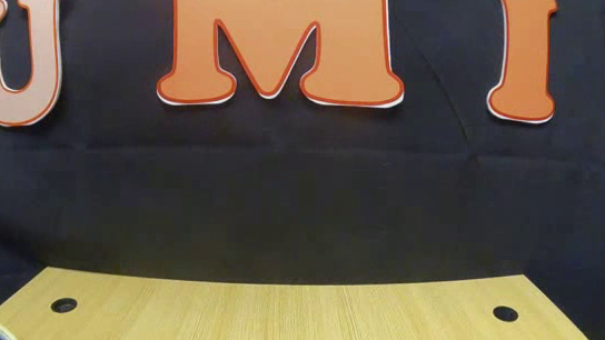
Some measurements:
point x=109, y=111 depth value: 19 in
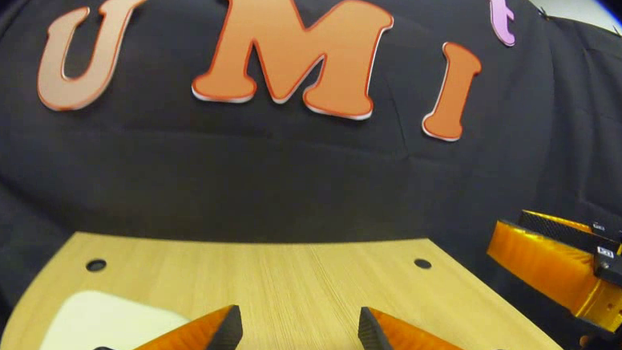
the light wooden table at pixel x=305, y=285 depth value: 20 in
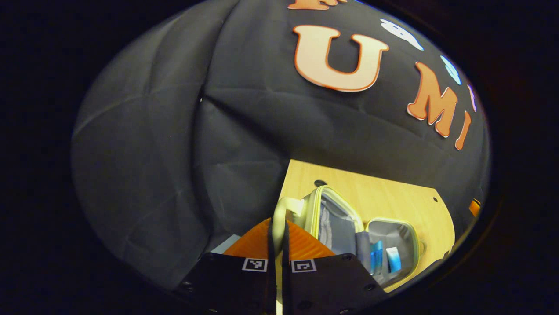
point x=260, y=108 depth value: 20 in
